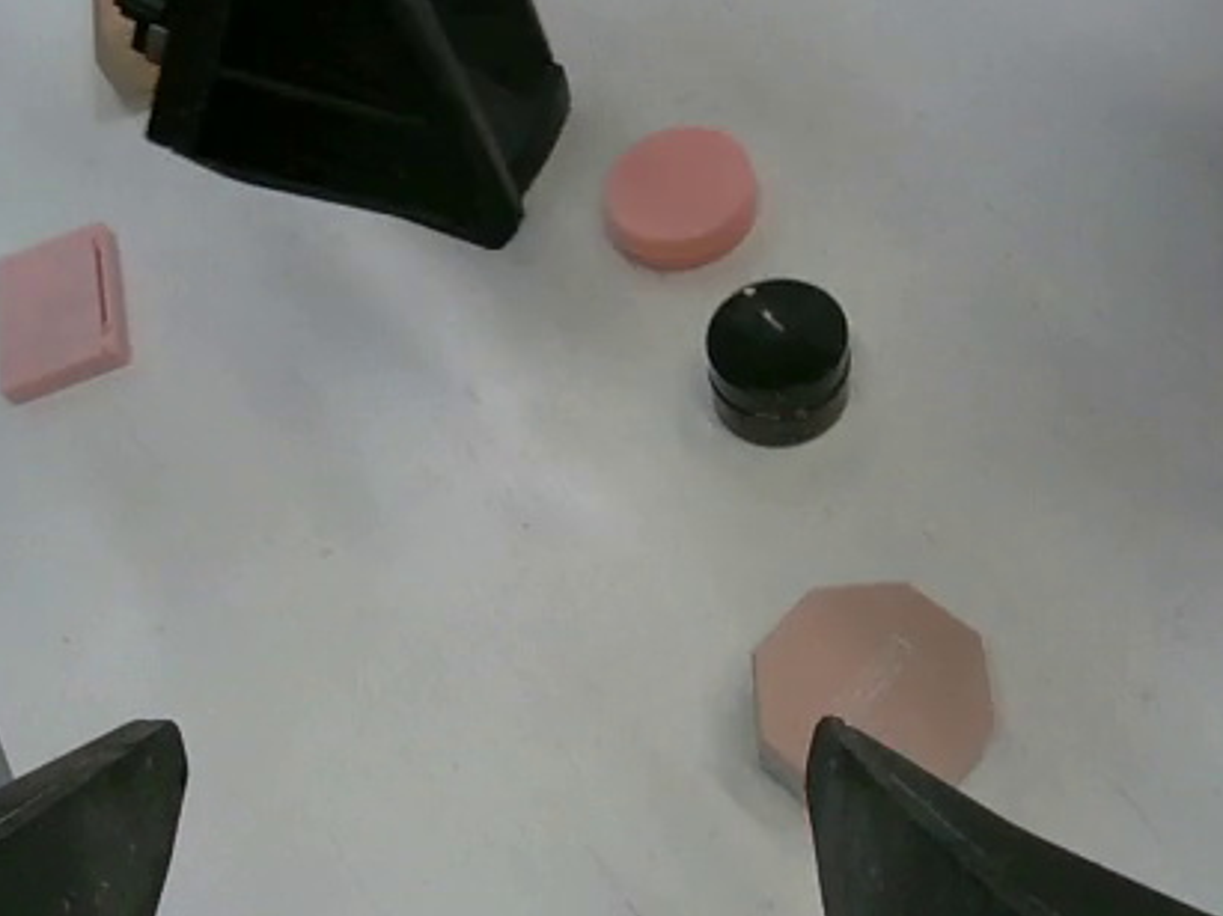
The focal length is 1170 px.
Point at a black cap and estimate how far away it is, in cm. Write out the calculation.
Location: (775, 337)
Edges: (778, 281), (778, 444)
Apparent size = 444 − 281 = 163 px
True size ≈ 5.3 cm
Distance = focal length × true size ÷ apparent size = 1170 × 5.3 ÷ 163 = 38.0 cm
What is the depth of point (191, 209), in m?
0.501
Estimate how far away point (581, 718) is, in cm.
36.8
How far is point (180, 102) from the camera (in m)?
0.254
